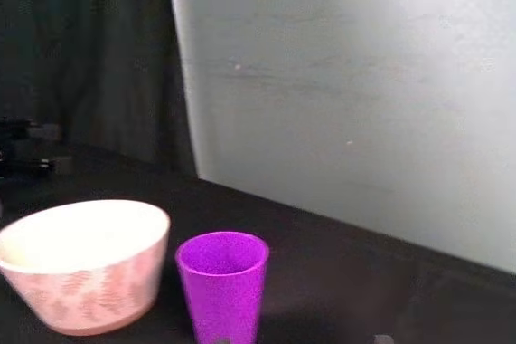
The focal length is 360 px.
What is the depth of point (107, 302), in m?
0.27
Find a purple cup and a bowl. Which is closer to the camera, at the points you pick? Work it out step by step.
Purple cup: at (220, 264), depth: about 29.6 cm
Bowl: at (86, 284), depth: about 25.1 cm
Depths: 25.1 < 29.6
Closer: bowl
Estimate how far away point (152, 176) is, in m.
0.66
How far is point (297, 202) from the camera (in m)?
0.92
